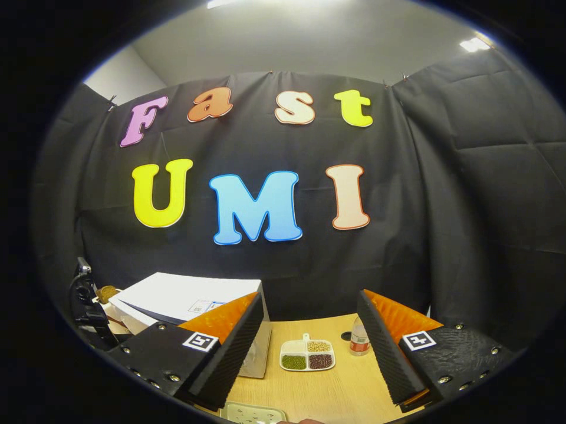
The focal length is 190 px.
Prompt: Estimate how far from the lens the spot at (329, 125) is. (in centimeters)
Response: Estimated at 71.2 cm.

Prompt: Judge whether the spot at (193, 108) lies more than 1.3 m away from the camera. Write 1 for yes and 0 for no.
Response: 0

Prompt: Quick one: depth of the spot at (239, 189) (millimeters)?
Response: Estimated at 680 mm.

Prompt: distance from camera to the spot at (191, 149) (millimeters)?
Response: 680 mm from the camera.

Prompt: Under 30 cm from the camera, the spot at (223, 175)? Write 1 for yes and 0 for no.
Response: 0

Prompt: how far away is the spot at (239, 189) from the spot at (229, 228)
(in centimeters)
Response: approx 16.7 cm

